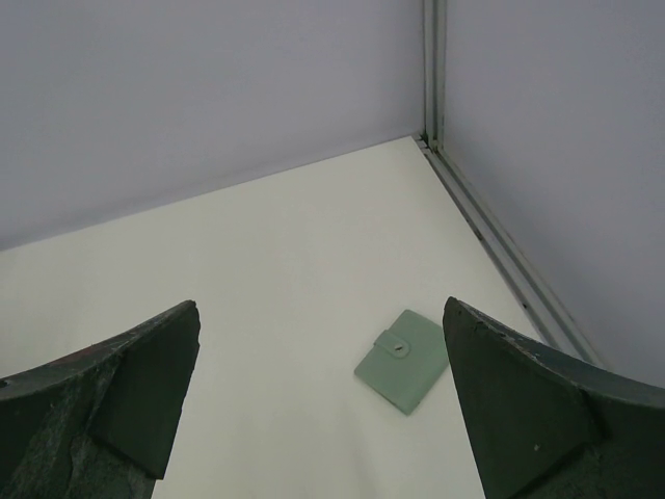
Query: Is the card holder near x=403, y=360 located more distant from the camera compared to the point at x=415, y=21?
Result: no
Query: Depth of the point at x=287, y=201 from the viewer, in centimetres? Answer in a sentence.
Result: The range from the camera to the point at x=287, y=201 is 70.4 centimetres.
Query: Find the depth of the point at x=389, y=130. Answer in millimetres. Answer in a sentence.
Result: From where the picture was taken, the point at x=389, y=130 is about 790 millimetres away.
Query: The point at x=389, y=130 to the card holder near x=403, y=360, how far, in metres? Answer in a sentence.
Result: The vector from the point at x=389, y=130 to the card holder near x=403, y=360 has a length of 0.487 metres.
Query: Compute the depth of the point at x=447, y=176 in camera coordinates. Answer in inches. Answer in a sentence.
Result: The estimated depth of the point at x=447, y=176 from the camera is 27.3 inches.
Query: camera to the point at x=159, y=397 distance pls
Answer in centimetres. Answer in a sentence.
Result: In camera coordinates, the point at x=159, y=397 has a depth of 11.1 centimetres.
